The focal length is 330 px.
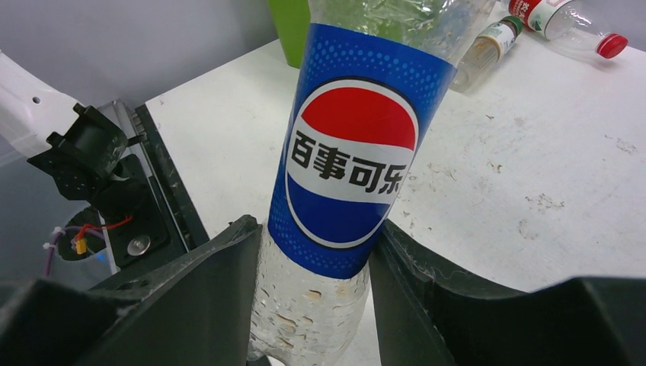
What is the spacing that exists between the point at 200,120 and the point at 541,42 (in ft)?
1.980

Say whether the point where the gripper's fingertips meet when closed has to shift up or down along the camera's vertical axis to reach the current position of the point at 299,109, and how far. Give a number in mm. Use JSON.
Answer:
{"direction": "up", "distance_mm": 40}

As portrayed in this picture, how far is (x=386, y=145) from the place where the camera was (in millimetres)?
94

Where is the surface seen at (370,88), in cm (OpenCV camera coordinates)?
(1.3, -2.5, 8.7)

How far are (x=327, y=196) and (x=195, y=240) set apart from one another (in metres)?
0.370

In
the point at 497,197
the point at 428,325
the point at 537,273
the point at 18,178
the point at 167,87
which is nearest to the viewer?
the point at 428,325

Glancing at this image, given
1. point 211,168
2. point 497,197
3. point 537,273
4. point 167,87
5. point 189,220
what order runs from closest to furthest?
point 537,273, point 497,197, point 189,220, point 211,168, point 167,87

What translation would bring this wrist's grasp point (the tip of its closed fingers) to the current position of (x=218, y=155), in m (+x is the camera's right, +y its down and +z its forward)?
(-0.156, -0.060, 0.365)

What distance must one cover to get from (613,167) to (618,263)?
0.434 feet

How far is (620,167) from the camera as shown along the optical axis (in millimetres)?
393

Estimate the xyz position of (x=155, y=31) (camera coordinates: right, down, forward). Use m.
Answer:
(-0.309, -0.281, 0.611)

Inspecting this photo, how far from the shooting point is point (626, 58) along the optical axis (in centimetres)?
50.5

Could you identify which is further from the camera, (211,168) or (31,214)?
(31,214)

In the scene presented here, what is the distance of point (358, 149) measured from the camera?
0.307 ft

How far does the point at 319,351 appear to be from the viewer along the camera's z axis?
0.426 feet

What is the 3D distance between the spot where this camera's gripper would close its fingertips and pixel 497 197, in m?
0.324

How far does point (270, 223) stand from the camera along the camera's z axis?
4.74 inches

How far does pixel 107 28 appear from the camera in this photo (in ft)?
1.863

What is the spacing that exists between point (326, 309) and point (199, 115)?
21.32 inches

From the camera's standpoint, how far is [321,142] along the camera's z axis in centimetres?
9.6

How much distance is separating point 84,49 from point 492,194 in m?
0.688

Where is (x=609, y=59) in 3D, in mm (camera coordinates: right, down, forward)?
(451, -191, 509)

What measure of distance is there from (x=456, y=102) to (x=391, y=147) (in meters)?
0.465

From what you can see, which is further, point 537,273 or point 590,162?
point 590,162

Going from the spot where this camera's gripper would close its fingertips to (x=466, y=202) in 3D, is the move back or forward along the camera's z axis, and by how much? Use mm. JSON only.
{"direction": "forward", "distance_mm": 247}

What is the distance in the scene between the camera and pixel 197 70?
2.297 feet

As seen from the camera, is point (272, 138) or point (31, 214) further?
point (31, 214)
